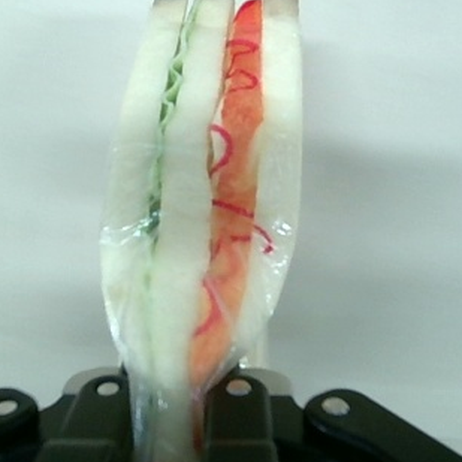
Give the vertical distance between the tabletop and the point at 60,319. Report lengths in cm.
About 0.0 cm.
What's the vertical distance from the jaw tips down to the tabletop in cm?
About 10.6 cm.
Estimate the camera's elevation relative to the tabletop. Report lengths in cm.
About 25.5 cm.
